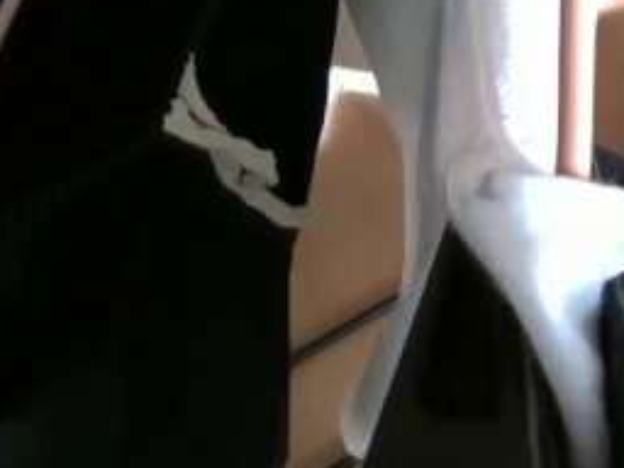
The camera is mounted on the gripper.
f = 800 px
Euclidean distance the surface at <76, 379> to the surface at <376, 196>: 41 in
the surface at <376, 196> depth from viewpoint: 51 in
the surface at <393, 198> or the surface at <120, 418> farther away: the surface at <393, 198>
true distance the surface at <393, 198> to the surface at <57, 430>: 41 in
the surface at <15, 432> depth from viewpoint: 10 in
